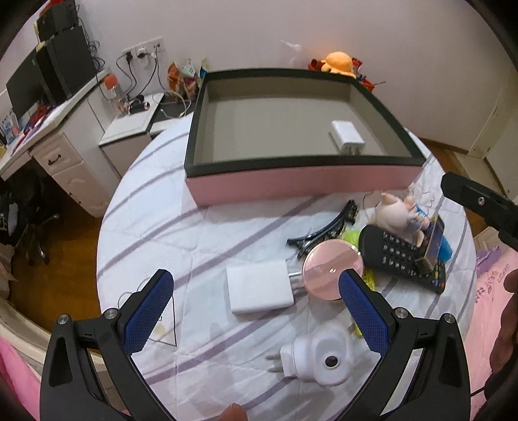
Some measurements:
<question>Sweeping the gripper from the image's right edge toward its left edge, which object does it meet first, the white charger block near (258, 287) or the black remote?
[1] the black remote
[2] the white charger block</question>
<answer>1</answer>
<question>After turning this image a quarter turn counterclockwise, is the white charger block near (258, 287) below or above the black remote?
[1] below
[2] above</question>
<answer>1</answer>
